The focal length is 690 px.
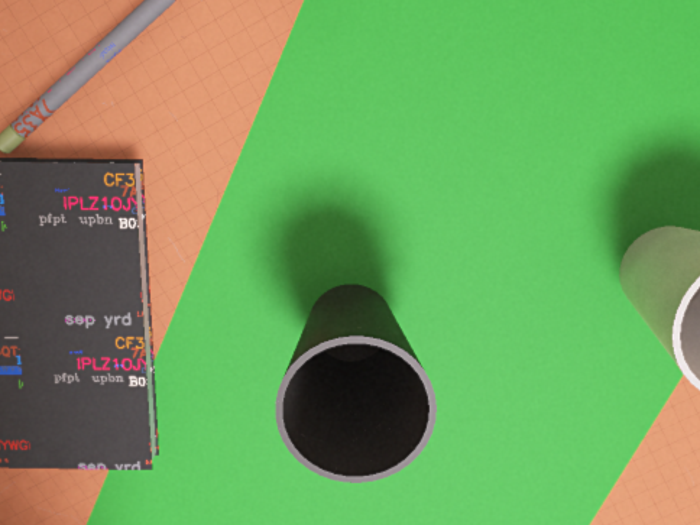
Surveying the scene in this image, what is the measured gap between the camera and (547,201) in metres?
0.370

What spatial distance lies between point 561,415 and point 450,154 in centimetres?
16.6

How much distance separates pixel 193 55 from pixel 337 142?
0.281 feet

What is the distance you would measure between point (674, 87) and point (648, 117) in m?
0.019

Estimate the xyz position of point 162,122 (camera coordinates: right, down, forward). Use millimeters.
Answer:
(-97, -73, 355)

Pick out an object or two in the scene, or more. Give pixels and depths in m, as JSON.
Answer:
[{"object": "cup", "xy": [355, 391], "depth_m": 0.361}, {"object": "pen", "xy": [93, 62], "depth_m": 0.336}, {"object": "book", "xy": [35, 310], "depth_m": 0.364}]

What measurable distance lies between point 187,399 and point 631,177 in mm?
273

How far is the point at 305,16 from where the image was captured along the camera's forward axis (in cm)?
34.1

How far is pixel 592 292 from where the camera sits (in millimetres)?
385

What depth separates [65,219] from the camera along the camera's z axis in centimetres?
35.1

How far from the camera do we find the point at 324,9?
340 millimetres

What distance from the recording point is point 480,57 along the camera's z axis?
13.71 inches

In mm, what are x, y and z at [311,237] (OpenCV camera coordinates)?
(-21, -13, 373)

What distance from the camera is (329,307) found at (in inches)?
13.34

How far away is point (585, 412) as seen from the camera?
0.405 m
